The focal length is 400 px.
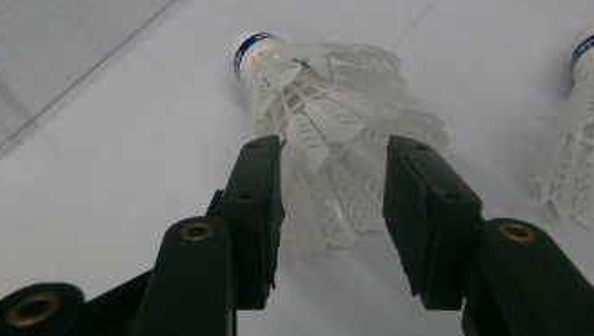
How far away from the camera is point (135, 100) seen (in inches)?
7.91

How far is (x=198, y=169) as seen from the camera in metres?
0.178

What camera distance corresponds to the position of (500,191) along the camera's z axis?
0.150 meters

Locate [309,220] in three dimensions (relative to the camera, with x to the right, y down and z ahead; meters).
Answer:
(0.005, 0.021, 0.159)

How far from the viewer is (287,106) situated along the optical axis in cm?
12.4

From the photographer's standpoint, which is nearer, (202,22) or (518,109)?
(518,109)

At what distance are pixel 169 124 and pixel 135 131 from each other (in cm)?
1.8

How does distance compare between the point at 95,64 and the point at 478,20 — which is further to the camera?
the point at 95,64

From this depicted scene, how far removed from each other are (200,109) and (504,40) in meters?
0.145

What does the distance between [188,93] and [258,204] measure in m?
0.138

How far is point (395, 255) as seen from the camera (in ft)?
0.484

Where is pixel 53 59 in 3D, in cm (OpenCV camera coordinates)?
(-13.8, -6.2, 22.3)

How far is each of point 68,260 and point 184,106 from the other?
85 mm

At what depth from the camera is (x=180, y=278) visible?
0.199ft

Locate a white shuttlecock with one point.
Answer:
[318, 113]

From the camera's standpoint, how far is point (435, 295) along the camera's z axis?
0.255 feet

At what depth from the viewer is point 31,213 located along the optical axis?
18.4cm

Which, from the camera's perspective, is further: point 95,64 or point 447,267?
point 95,64
